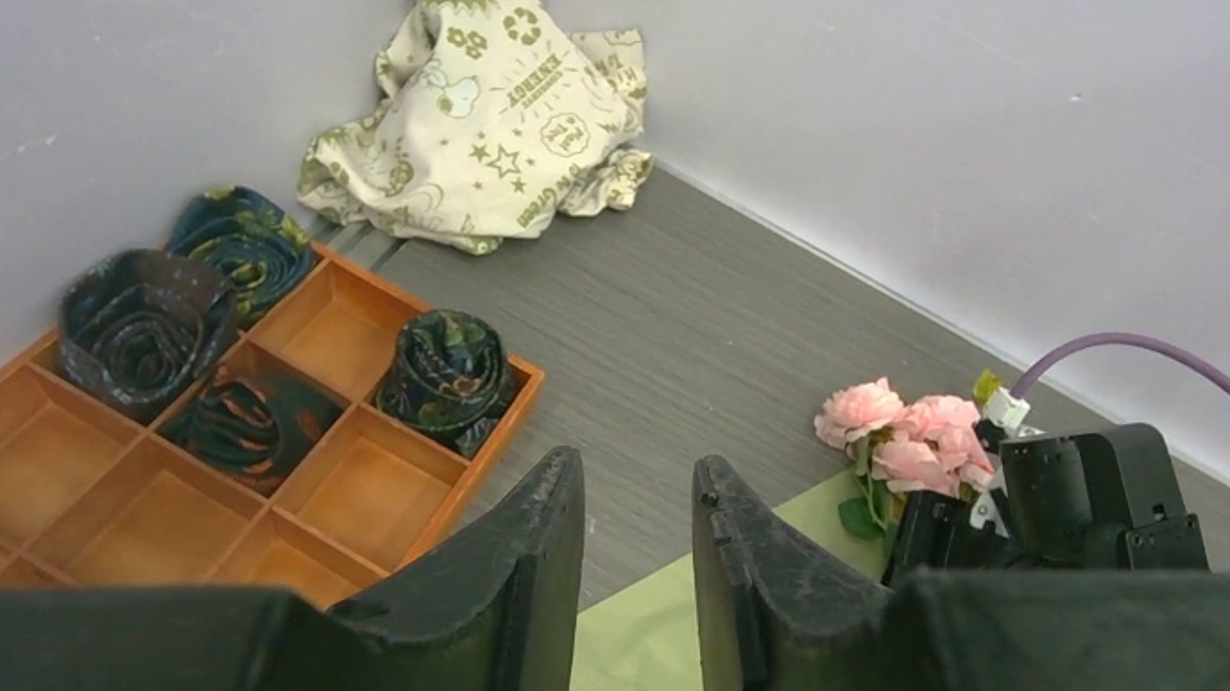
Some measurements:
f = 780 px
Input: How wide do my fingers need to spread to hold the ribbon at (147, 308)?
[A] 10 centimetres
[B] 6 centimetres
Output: A
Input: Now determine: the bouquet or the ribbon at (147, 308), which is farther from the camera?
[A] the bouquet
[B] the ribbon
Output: A
